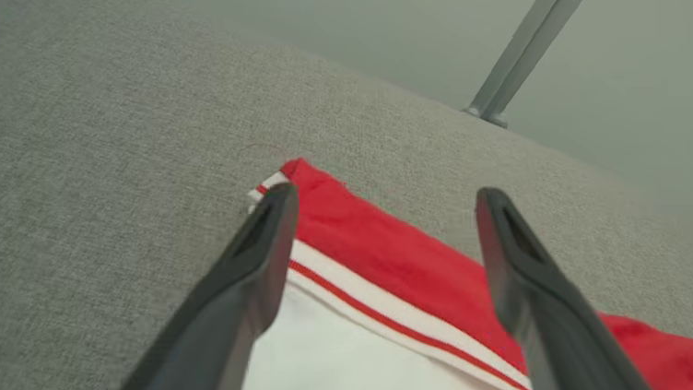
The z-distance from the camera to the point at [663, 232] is 37.5 centimetres.
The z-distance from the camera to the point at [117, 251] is 17.9 centimetres.
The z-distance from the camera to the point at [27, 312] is 15.3 centimetres.
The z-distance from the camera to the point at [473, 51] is 67.6 centimetres.
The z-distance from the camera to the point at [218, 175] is 22.6 centimetres.
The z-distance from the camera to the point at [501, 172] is 33.7 centimetres.
